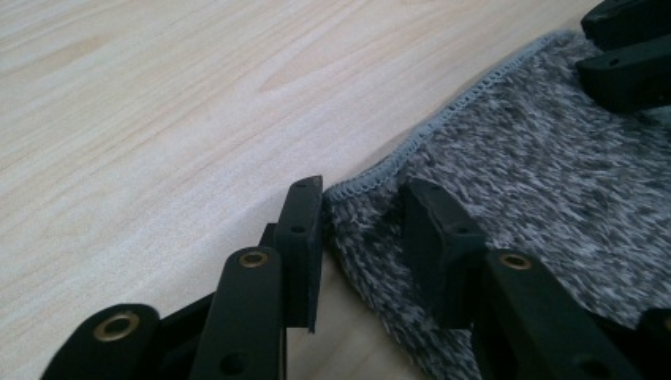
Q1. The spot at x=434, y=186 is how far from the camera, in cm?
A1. It's about 9.3 cm away.

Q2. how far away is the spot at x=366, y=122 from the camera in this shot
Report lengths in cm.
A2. About 13.0 cm.

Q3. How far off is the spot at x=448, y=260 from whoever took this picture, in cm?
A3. I'd say 7.2 cm.

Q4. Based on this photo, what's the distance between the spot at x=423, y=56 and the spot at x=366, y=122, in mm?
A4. My estimate is 40 mm.

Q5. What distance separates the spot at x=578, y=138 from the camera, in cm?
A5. 11.4 cm or so.

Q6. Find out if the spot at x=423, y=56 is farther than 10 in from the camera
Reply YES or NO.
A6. NO

